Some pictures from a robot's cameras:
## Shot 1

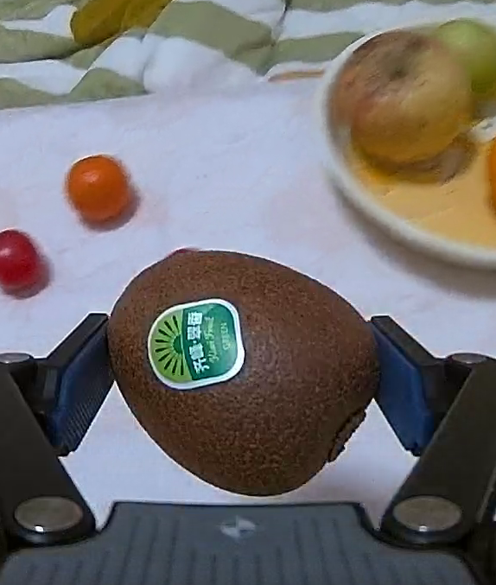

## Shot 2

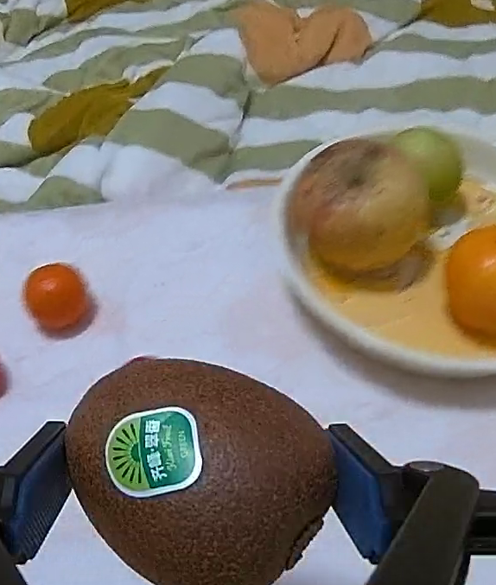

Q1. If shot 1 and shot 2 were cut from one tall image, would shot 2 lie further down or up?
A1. Up.

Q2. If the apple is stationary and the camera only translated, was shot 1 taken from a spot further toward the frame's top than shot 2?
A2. No.

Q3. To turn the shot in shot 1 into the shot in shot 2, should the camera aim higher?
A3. Yes.

